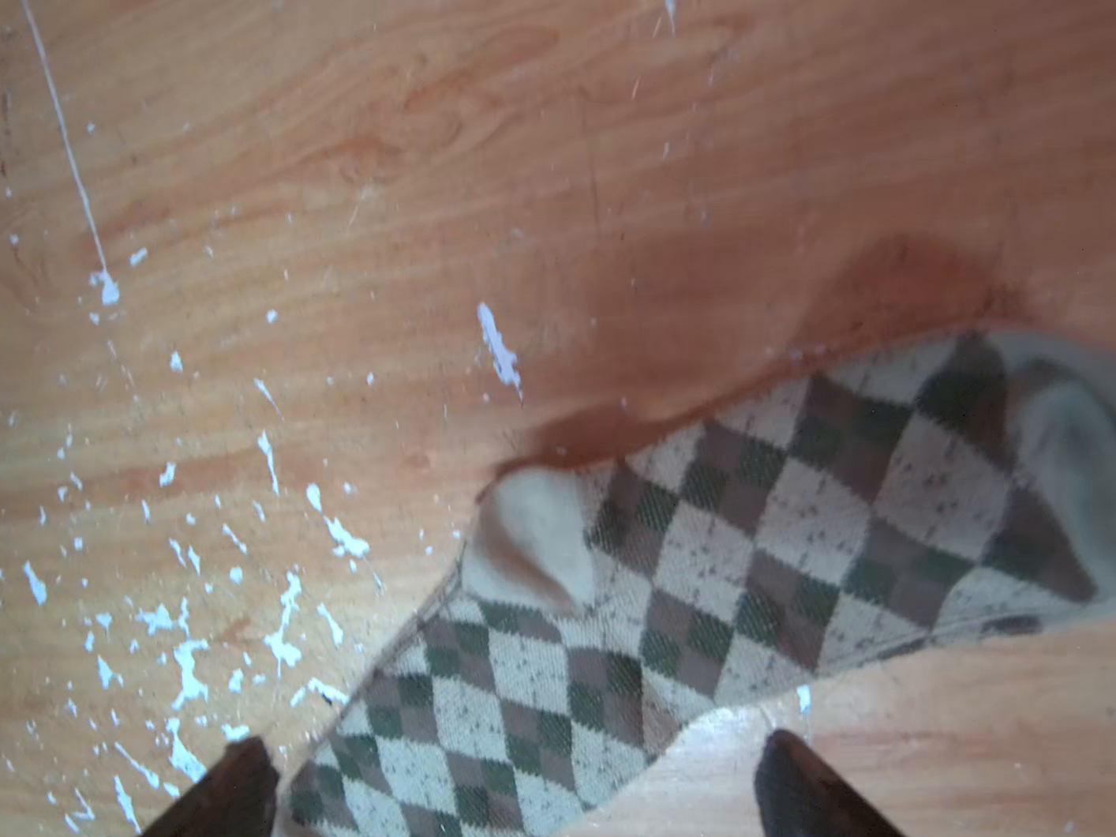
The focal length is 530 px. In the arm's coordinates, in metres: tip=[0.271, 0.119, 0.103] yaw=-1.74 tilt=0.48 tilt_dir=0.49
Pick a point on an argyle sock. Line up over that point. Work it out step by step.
Argyle sock: at (955, 488)
Spot straight below the gripper: (585, 609)
Offset right in the image ≈ 0.090 m
Offset up in the image ≈ 0.041 m
Image right, in the arm's axes = (cos(yaw), sin(yaw)) = (cos(-1.74), sin(-1.74)) = (-0.168, -0.986)
Image up, in the arm's axes = (-sin(yaw), cos(yaw)) = (0.986, -0.168)
Move = offset right × image right + offset up × image up = 0.090 × (-0.168, -0.986) + 0.041 × (0.986, -0.168) = (0.025, -0.096) m
Target = tip + move = (0.271, 0.119) + (0.025, -0.096) = (0.296, 0.023) m
Distance to move = √(0.025² + (-0.096)²) = 0.099 m
Lined up to begin with (within 0.02 m)? 0.099 ≥ 0.02, so no
